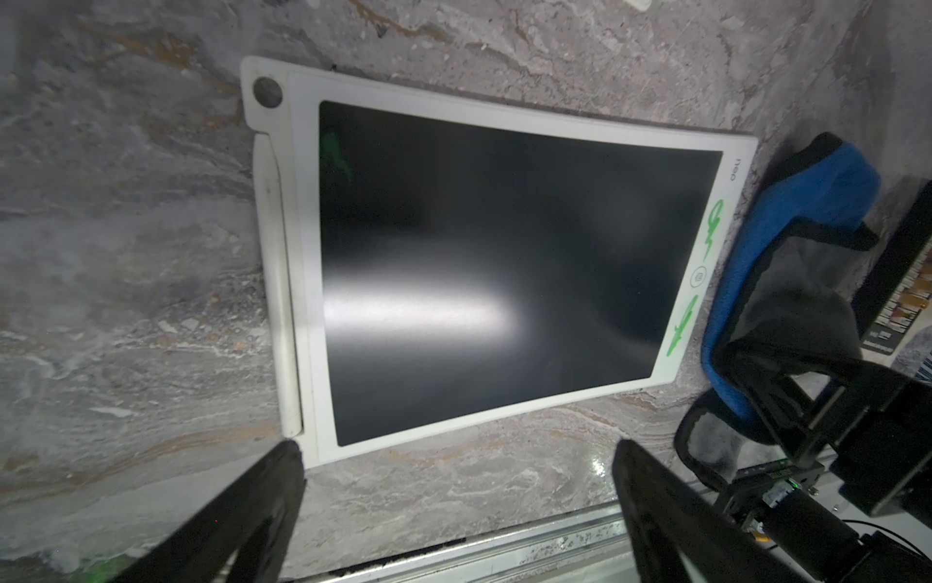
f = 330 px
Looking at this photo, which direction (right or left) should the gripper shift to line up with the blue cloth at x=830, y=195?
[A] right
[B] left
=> [A]
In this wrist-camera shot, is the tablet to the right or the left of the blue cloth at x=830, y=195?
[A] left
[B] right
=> [A]
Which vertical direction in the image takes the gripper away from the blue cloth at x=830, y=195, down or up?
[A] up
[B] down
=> [B]
